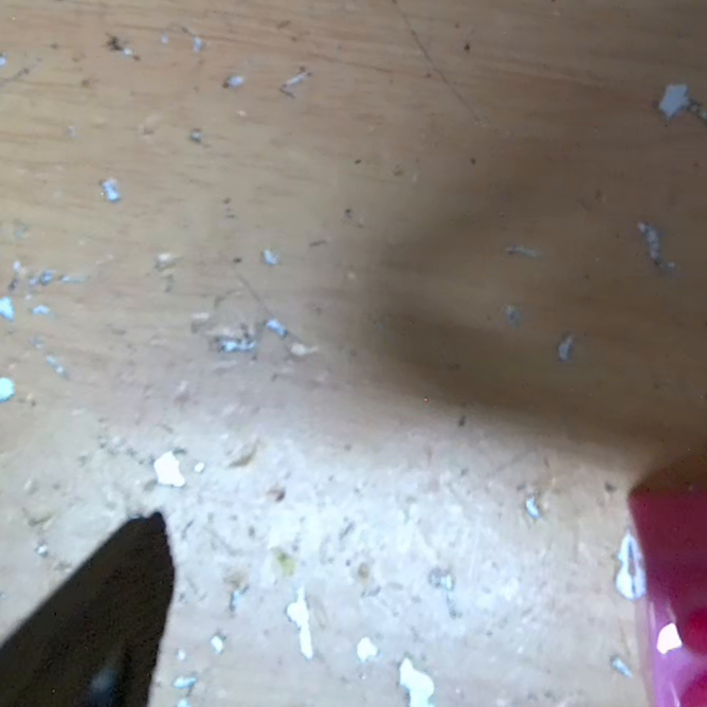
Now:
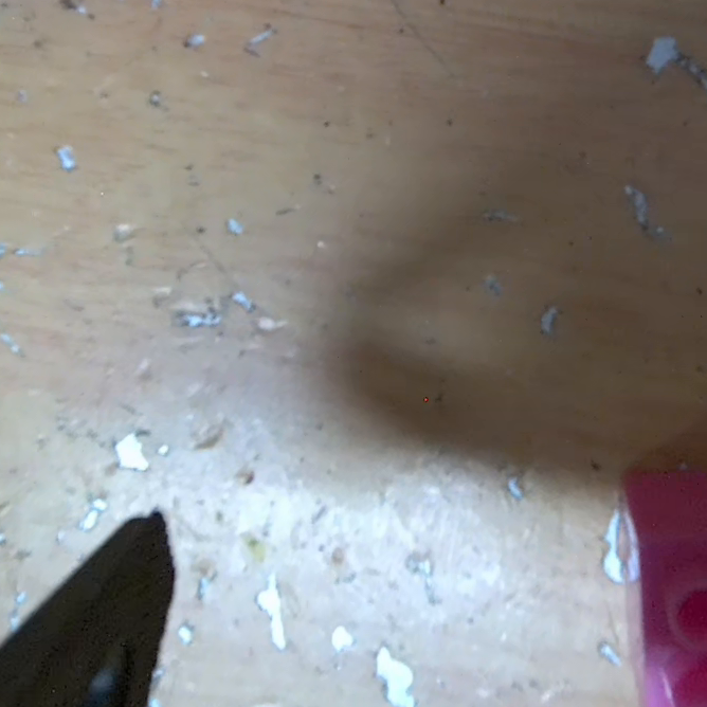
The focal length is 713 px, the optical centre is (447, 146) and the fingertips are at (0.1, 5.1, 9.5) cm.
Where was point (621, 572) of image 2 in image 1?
[632, 588]
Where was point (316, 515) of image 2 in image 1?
[344, 531]
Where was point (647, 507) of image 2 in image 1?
[657, 525]
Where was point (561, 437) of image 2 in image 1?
[577, 459]
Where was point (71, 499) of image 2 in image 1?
[111, 513]
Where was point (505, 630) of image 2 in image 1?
[522, 643]
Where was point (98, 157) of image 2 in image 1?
[141, 189]
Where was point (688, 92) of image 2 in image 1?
[698, 136]
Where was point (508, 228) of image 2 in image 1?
[527, 261]
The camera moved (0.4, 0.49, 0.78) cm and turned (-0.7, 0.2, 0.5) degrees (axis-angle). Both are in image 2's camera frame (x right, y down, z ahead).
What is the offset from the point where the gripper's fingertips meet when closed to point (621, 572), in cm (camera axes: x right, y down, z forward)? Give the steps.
In image 1: (632, 588)
Lens distortion: small
With the camera's turn undone = (632, 588) rotated by (0.7, -0.2, -0.5) degrees = (632, 574)
Disparity in x = 632 - 621 = 11 px
Pixels from centre = 632 - 447 = 185 px
Depth = (focal length × move right - pixels from centre × move ahead) / disparity = (713 × 0.4 - 185 × 0.78) / 11 = (285.2 - 144.3) / 11 = 140.9 / 11 = 12.8 cm
Right of the camera ≈ 3.1 cm
Down from the camera ≈ 7.1 cm
From the fingertips = (right, down, depth) - fingertips = (3.1, 7.1, 12.8) - (0.1, 5.1, 9.5) = (3.0, 2.0, 3.3) cm
Between the fingers? no
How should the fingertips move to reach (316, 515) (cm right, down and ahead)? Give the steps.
In image 1: (344, 531)
Lens distortion: small
With the camera's turn undone = (344, 531) rotated by (0.7, -0.2, -0.5) degrees = (345, 521)
Disparity in x = 345 - 316 = 29 px
Pixels from centre = 345 - 447 = -102 px
Depth = (focal length × move right - pixels from centre × move ahead) / disparity = (713 × 0.4 - (-102) × 0.78) / 29 = (285.2 - (-79.56)) / 29 = 364.76 / 29 = 12.6 cm
Right of the camera ≈ -2.3 cm
Down from the camera ≈ 6.1 cm
From the fingertips = (right, down, depth) - fingertips = (-2.3, 6.1, 12.6) - (0.1, 5.1, 9.5) = (-2.4, 1.0, 3.1) cm
Between the fingers? no
